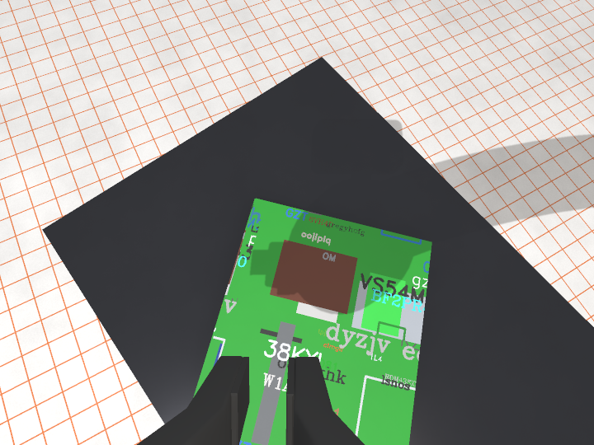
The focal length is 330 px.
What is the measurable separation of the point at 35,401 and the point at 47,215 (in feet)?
0.404

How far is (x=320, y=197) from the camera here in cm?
25.3

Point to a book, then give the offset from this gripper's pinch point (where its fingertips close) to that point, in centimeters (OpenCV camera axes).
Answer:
[327, 316], offset (3.0, 0.5, 9.8)

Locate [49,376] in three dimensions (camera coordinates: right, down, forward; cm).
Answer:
(-15.7, 9.7, 20.6)

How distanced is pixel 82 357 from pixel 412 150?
0.283 m

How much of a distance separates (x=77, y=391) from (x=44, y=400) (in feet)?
0.065

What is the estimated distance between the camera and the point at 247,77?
286 mm

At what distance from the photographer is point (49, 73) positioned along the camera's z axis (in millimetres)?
275

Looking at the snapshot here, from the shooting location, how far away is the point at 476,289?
0.238 meters

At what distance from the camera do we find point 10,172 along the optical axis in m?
0.246

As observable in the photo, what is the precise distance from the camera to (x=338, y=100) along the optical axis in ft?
0.925

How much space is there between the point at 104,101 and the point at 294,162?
6.54 inches

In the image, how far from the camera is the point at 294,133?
10.59 inches

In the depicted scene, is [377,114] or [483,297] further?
[377,114]

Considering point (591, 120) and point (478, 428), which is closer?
point (478, 428)

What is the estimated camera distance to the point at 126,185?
24.7cm

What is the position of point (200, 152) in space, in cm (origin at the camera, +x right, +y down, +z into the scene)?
(-7.6, -5.6, 25.9)

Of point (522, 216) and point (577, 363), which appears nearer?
point (577, 363)
